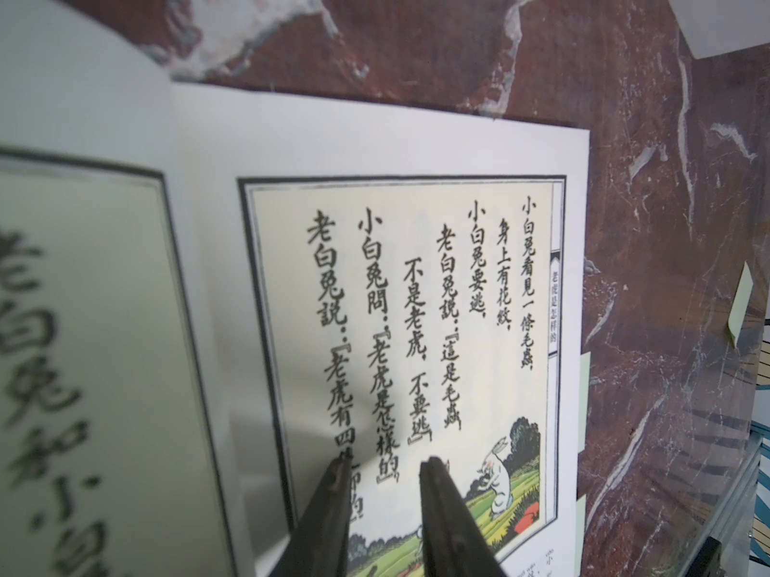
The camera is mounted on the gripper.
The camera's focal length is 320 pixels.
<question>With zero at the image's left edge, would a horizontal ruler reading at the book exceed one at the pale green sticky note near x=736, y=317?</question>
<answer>no</answer>
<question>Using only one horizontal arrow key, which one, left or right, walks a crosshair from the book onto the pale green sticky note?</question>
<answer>right</answer>
